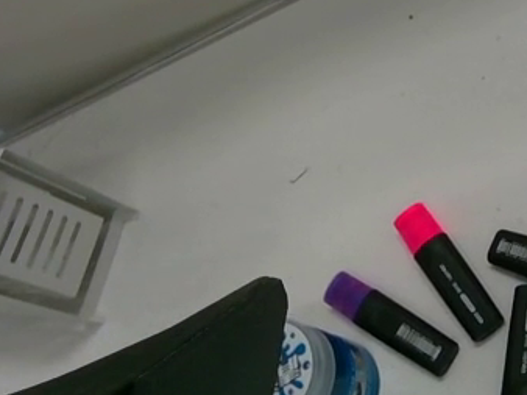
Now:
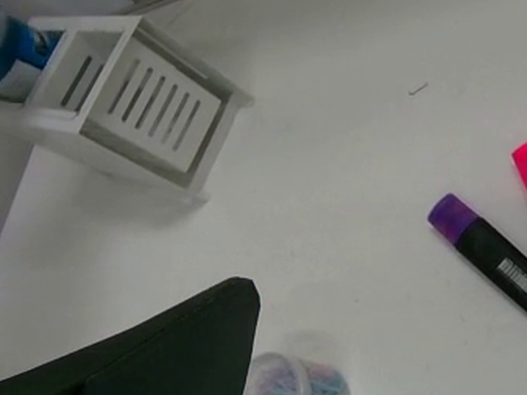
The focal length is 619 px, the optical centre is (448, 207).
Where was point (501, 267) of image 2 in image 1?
[399, 334]
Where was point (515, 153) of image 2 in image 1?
[396, 222]
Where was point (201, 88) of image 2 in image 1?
[80, 209]
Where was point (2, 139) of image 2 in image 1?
out of view
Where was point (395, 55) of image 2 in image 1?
[272, 147]
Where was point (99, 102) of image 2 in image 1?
out of view
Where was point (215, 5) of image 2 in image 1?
[89, 124]
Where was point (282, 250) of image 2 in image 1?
hidden
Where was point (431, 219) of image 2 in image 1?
[327, 299]
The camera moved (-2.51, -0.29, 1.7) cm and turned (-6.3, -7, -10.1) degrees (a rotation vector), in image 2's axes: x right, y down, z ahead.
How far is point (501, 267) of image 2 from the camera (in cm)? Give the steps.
In image 1: (399, 334)
Lens distortion: small
With the camera's turn undone = (399, 334) rotated by (6.3, 7, 10.1) degrees = (459, 261)
Parallax in x = 459 − 501 = -42 px
Pixels from centre = 459 − 448 = 11 px
Depth = (focal length × move right − pixels from centre × move ahead) ÷ parallax = (619 × (-2.51) − 11 × 1.7) ÷ (-42) = (-1553.69 − 18.7) ÷ (-42) = -1572.39 ÷ (-42) = 37.4 cm
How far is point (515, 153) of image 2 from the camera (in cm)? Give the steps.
In image 1: (396, 222)
Lens distortion: small
With the camera's turn undone = (396, 222) rotated by (6.3, 7, 10.1) degrees = (476, 151)
Parallax in x = 476 − 515 = -39 px
Pixels from centre = 476 − 448 = 28 px
Depth = (focal length × move right − pixels from centre × move ahead) ÷ parallax = (619 × (-2.51) − 28 × 1.7) ÷ (-39) = (-1553.69 − 47.6) ÷ (-39) = -1601.29 ÷ (-39) = 41.1 cm
